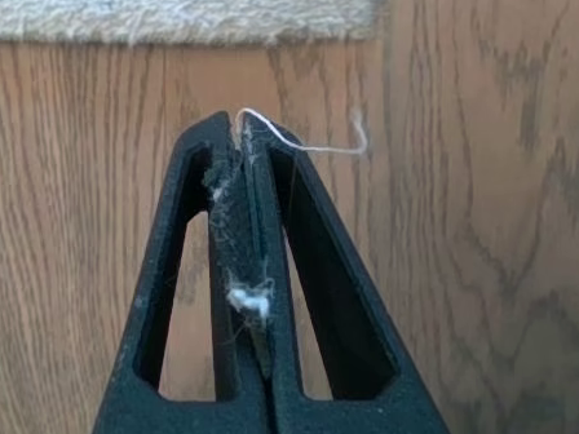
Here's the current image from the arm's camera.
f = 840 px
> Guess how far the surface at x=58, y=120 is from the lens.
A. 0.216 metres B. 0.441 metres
B
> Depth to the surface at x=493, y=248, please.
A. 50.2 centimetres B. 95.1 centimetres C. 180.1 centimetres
A
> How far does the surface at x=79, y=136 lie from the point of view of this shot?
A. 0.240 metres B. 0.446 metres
B
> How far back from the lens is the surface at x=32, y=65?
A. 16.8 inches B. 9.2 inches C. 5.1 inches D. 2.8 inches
A
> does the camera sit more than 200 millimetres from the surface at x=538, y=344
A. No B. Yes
B
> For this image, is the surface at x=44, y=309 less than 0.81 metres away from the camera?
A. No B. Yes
B
